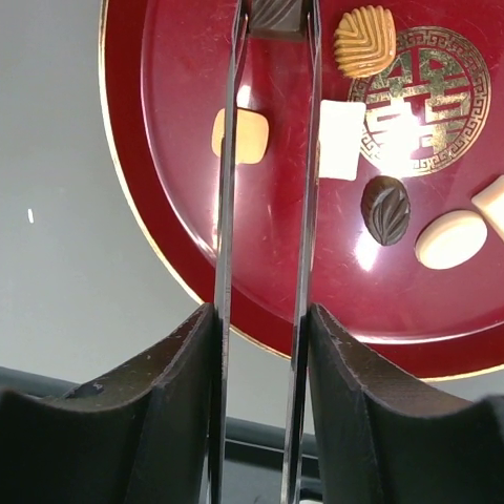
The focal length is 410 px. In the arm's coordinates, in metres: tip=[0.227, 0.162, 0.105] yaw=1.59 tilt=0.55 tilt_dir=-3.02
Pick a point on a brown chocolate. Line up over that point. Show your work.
Brown chocolate: at (384, 202)
Where the gripper would land: (274, 239)
Error right in the image ≈ 0.057 m
Error up in the image ≈ 0.026 m
Image right, in the arm's axes = (cos(yaw), sin(yaw)) = (cos(1.59), sin(1.59)) = (-0.019, 1.000)
Image up, in the arm's axes = (-sin(yaw), cos(yaw)) = (-1.000, -0.019)
Move = error right * image right + error up * image up = 0.057 * (-0.019, 1.000) + 0.026 * (-1.000, -0.019) = (-0.027, 0.057) m
Goal = tip + move = (0.227, 0.162) + (-0.027, 0.057) = (0.200, 0.219) m
Length of the move = sqrt((-0.027)^2 + 0.057^2) = 0.063 m
Lined up before the move (within 0.02 m)? 0.063 >= 0.02, so no
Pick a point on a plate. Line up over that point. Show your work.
Plate: at (489, 93)
Where the gripper would land: (274, 239)
Error right in the image ≈ 0.107 m
Error up in the image ≈ 0.079 m
Image right, in the arm's axes = (cos(yaw), sin(yaw)) = (cos(1.59), sin(1.59)) = (-0.019, 1.000)
Image up, in the arm's axes = (-sin(yaw), cos(yaw)) = (-1.000, -0.019)
Move = error right * image right + error up * image up = 0.107 * (-0.019, 1.000) + 0.079 * (-1.000, -0.019) = (-0.081, 0.105) m
Goal = tip + move = (0.227, 0.162) + (-0.081, 0.105) = (0.146, 0.267) m
Length of the move = sqrt((-0.081)^2 + 0.105^2) = 0.133 m
Lined up before the move (within 0.02 m)? 0.133 >= 0.02, so no
